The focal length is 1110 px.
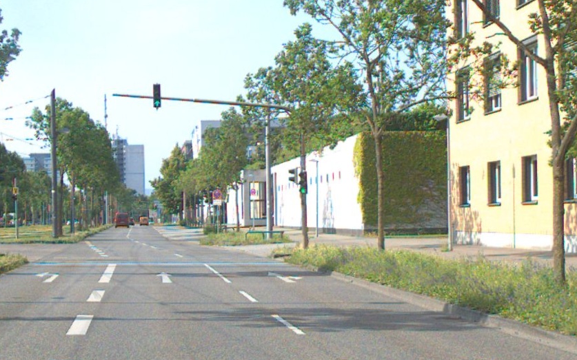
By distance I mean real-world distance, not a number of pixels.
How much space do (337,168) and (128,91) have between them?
34.0 m

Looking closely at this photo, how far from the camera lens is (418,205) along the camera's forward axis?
65.6 m

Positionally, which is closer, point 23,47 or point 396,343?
point 396,343

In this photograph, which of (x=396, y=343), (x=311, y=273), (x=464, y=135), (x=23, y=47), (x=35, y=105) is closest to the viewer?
(x=396, y=343)

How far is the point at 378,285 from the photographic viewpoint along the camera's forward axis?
24.2 m

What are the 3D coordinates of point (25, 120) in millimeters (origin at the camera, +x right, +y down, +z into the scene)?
(-17329, -3765, 72664)

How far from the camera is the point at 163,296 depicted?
20.8 metres

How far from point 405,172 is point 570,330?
170ft

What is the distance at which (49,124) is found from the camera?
73108 mm

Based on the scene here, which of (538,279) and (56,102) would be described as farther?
(56,102)

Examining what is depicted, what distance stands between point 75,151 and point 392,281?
5211cm

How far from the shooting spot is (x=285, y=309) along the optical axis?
1796cm

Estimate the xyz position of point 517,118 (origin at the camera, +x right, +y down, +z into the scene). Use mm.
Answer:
(7916, -2017, 39074)

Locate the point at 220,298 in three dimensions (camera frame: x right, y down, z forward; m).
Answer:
(-1.23, 2.07, 20.32)

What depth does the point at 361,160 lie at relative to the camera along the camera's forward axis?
65205 millimetres

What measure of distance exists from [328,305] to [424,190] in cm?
4758

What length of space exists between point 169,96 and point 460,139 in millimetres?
12521

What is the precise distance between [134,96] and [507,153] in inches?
535

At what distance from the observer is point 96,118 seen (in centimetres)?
7387

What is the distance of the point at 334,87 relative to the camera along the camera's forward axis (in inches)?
1271

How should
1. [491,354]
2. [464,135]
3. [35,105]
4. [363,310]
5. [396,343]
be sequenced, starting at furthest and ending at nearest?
[35,105] → [464,135] → [363,310] → [396,343] → [491,354]

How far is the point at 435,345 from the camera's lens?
43.1ft

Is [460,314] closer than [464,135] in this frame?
Yes
